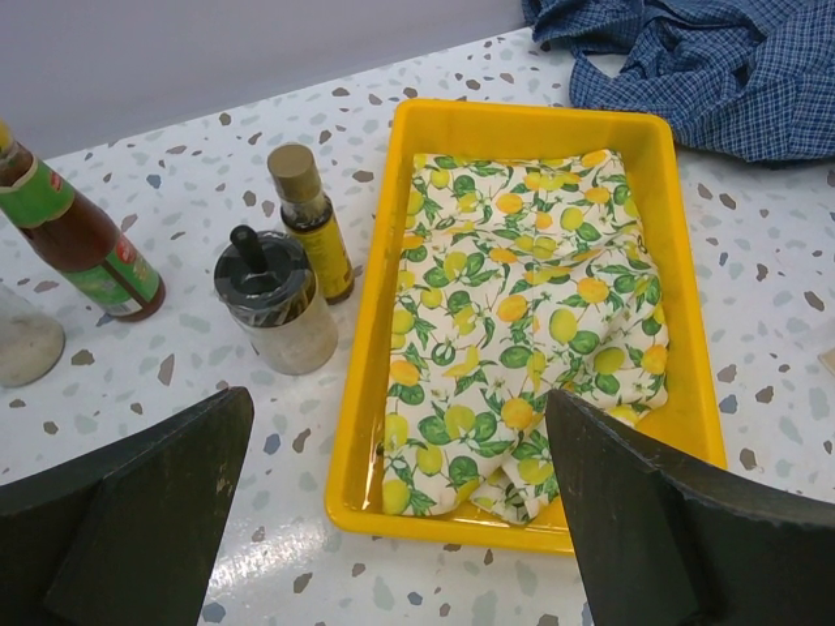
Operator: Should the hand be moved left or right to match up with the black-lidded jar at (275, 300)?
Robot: The black-lidded jar at (275, 300) lies to the gripper's left.
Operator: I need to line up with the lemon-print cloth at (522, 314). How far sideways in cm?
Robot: Taken left-right from the claw, the lemon-print cloth at (522, 314) is located 8 cm to the right.
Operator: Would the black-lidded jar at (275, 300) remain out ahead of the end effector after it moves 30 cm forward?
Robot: No.
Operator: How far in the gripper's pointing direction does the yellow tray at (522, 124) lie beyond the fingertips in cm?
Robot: Looking down the gripper's axis, the fingertips are behind the yellow tray at (522, 124) by 36 cm.
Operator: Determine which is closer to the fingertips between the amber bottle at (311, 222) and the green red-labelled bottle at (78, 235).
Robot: The jaws are nearer to one of the amber bottle at (311, 222) and the green red-labelled bottle at (78, 235), namely the amber bottle.
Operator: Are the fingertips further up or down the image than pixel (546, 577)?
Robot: In the image, the fingertips appear further up.
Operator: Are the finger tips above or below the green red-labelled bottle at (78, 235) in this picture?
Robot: The finger tips appear below the green red-labelled bottle at (78, 235) in the picture.
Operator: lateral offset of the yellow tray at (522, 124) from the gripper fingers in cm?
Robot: The side offset from the fingertips to the yellow tray at (522, 124) works out to 10 cm to the right.
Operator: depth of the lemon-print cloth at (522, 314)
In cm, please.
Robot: In this image, the depth of the lemon-print cloth at (522, 314) is roughly 37 cm.
